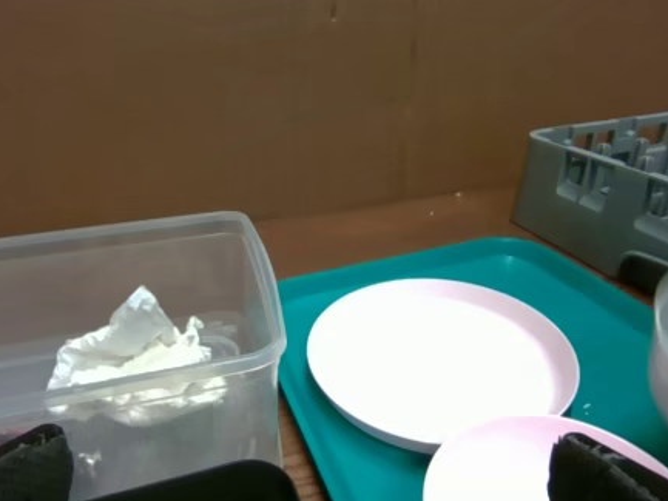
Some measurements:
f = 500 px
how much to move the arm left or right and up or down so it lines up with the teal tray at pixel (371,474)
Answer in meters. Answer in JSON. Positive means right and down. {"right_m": 0.034, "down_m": 0.158}
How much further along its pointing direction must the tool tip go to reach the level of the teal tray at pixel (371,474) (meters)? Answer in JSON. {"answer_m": 0.139}
